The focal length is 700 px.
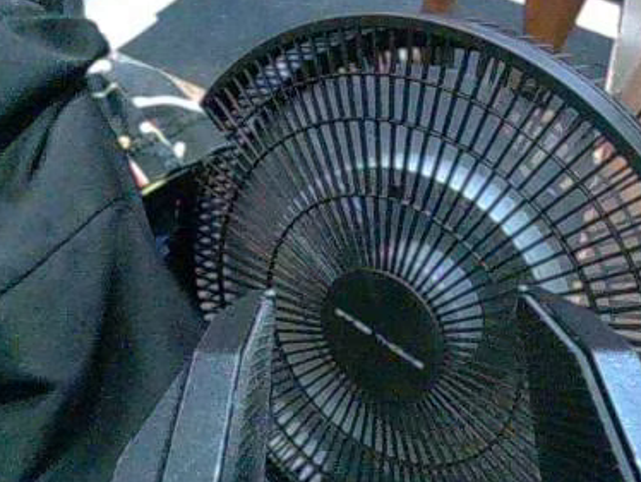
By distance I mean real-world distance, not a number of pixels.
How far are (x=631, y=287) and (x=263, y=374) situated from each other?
241 millimetres

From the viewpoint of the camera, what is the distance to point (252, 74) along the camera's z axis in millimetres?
377

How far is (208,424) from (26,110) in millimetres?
184

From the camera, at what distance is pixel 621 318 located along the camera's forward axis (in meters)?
0.30

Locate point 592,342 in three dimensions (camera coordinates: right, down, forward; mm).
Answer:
(35, 13, 89)

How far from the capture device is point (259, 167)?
399mm

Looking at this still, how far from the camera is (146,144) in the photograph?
0.945ft

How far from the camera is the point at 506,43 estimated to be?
0.28 meters

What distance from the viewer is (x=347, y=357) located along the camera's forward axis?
40.9 centimetres

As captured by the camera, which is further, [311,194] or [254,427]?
[311,194]

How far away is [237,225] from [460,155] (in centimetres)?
16.1

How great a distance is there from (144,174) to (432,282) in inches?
6.05

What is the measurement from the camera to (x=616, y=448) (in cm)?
7.6

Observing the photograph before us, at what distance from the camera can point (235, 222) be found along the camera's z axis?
1.394 ft

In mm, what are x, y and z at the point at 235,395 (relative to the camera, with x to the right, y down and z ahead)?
(-10, 18, 84)

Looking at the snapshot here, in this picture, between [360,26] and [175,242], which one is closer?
[360,26]

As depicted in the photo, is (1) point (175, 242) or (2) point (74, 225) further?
(1) point (175, 242)
